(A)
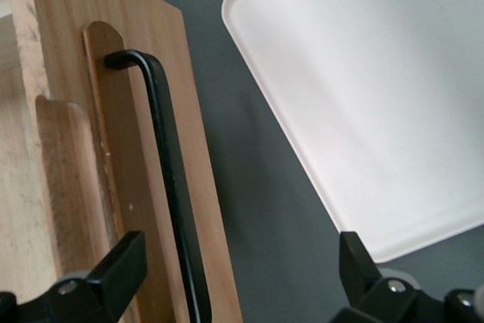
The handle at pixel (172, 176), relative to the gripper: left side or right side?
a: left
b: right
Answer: a
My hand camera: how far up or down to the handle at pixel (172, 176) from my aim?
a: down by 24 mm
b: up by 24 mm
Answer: b
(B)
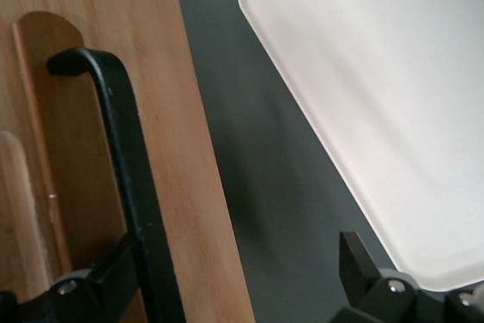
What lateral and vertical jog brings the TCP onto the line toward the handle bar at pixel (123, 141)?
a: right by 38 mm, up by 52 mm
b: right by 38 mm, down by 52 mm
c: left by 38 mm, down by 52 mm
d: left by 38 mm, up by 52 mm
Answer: d
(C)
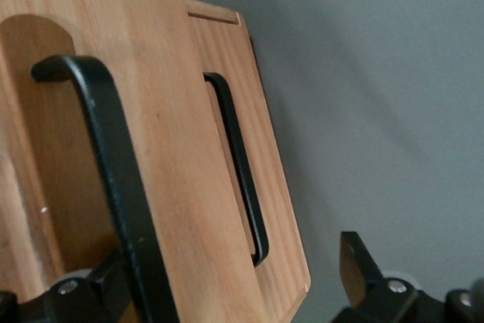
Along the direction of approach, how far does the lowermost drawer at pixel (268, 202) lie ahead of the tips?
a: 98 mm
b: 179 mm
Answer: b
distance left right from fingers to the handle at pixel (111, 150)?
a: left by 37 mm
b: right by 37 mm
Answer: a
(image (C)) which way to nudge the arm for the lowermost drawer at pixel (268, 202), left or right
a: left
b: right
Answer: b
